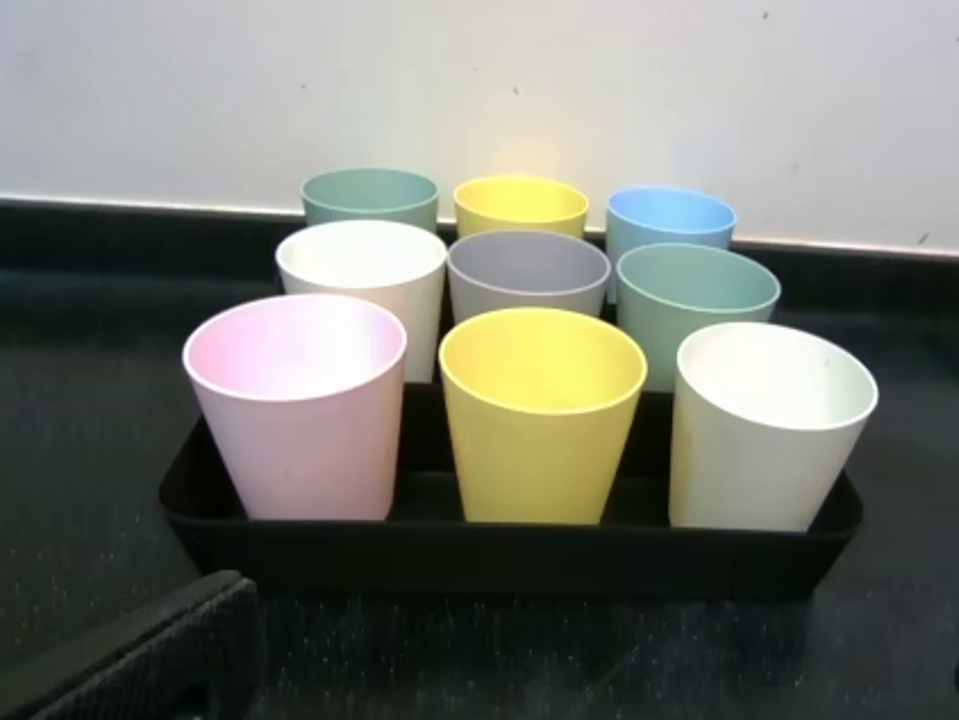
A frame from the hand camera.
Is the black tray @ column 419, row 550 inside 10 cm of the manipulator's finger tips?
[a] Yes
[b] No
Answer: [b]
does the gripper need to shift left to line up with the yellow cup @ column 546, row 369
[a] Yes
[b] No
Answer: [a]
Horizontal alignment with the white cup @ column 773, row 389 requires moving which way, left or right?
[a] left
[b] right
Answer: [b]
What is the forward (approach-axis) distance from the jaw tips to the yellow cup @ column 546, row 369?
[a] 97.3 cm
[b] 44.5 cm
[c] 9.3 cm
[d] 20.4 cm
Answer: [d]
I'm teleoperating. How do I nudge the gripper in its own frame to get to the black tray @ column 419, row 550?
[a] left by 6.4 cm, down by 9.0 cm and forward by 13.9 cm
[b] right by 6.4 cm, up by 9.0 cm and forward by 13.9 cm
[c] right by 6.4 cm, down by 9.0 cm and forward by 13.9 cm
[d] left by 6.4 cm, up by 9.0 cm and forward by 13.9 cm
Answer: [a]
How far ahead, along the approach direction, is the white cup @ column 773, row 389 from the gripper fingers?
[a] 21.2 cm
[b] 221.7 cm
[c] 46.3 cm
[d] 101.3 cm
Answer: [a]
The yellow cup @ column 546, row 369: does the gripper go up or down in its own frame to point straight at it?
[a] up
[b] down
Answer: [b]
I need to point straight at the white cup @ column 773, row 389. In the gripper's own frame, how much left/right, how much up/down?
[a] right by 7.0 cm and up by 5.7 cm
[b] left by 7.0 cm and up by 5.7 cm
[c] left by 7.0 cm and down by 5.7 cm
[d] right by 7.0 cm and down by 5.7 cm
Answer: [d]
